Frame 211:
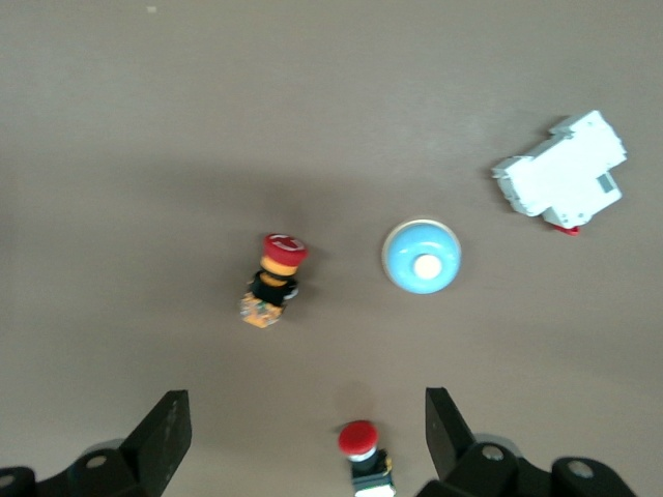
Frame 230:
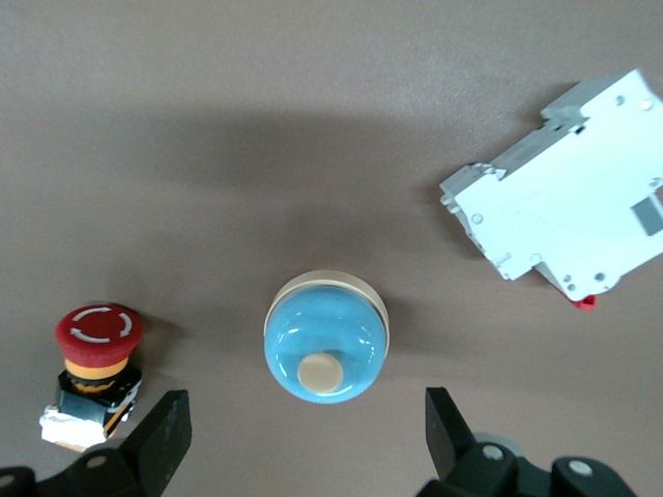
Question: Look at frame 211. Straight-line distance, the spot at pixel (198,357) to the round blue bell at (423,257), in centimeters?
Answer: 23.7 centimeters

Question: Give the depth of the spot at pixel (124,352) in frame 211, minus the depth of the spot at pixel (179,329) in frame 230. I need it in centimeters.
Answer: 17.4 centimeters

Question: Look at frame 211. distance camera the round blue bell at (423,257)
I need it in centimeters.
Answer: 31.2 centimeters

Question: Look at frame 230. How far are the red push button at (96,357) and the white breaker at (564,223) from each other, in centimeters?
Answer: 21.3 centimeters

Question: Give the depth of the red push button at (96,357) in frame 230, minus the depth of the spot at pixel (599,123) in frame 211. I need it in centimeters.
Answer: -9.5 centimeters

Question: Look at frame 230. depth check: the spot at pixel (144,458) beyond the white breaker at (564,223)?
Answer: no

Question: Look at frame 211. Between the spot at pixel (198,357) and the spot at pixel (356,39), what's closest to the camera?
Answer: the spot at pixel (356,39)

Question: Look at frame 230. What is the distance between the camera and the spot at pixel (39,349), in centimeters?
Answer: 23.1 centimeters

